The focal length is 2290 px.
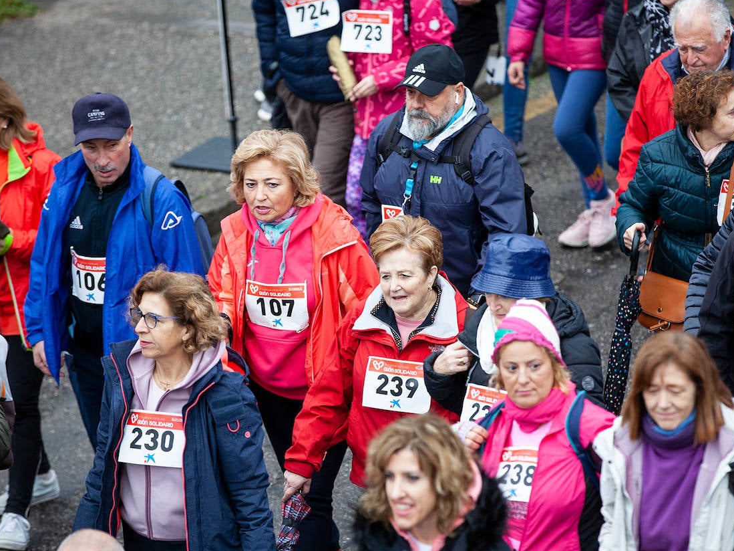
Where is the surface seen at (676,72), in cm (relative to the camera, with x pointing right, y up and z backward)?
(157, 103, -1163)

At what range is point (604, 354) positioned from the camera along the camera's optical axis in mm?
13761

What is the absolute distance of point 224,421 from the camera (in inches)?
336

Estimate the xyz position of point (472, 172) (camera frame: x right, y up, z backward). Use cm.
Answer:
(49, 48, -1064)

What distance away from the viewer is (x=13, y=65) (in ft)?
74.3

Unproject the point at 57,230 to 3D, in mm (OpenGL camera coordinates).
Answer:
(-1448, 211, -10749)

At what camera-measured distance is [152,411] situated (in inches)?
338

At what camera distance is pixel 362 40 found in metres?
13.6

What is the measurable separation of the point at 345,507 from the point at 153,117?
907 centimetres

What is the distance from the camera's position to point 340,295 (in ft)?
33.4

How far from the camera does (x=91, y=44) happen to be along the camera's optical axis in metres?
23.4

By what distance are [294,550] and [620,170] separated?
3.26 m

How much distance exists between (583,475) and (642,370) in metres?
0.61

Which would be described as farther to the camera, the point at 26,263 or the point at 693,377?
the point at 26,263

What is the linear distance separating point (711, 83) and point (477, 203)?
129 centimetres

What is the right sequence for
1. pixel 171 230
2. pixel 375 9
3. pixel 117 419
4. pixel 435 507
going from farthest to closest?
1. pixel 375 9
2. pixel 171 230
3. pixel 117 419
4. pixel 435 507

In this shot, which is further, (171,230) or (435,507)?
(171,230)

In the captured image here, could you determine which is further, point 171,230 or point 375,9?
point 375,9

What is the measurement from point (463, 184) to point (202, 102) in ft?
34.8

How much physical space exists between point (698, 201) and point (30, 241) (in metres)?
3.53

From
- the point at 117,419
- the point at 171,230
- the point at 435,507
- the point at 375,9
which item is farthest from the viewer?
the point at 375,9

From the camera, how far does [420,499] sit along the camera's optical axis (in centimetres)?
657

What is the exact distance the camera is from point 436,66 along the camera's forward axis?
1065cm
